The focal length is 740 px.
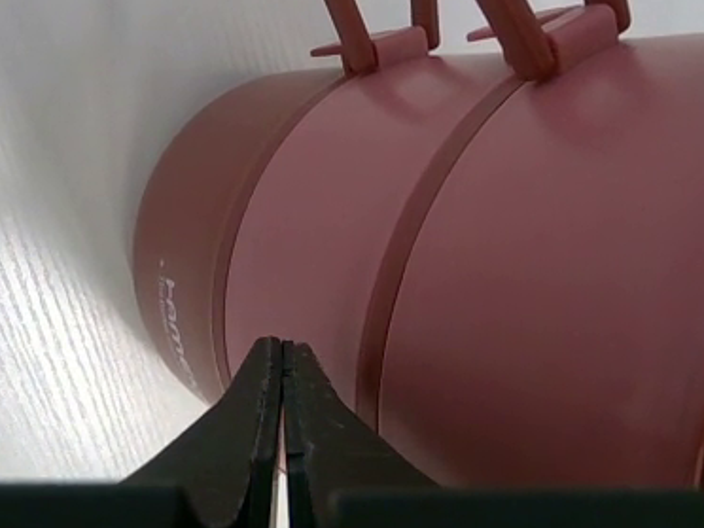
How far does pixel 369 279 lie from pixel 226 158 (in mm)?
92

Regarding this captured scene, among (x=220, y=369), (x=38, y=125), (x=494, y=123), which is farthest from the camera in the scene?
(x=38, y=125)

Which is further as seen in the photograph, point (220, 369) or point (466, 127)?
point (220, 369)

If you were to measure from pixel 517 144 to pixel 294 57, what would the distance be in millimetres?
180

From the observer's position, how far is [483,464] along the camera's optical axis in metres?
0.129

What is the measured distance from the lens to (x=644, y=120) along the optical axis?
0.434ft

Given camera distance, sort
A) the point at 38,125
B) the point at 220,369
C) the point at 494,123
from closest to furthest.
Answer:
1. the point at 494,123
2. the point at 220,369
3. the point at 38,125

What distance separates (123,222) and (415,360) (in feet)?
0.557

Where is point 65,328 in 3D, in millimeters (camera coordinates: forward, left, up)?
(271, 108, -24)

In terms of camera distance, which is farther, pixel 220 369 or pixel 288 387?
pixel 220 369

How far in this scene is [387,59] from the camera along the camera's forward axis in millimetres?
212

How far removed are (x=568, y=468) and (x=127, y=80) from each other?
216 mm

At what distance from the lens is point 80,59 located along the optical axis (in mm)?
256

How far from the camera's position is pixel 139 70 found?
269 millimetres

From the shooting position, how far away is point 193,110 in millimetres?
285

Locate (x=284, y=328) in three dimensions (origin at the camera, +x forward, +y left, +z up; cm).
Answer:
(18.4, 1.7, -1.6)

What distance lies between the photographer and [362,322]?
157 mm

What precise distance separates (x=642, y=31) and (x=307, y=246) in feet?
1.105

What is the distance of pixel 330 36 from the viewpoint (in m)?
0.315

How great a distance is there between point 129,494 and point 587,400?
0.307ft

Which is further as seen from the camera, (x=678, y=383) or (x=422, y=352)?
(x=422, y=352)

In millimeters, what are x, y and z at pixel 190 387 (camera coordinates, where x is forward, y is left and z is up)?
(268, 60, -45)

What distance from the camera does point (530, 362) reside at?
12.3 cm
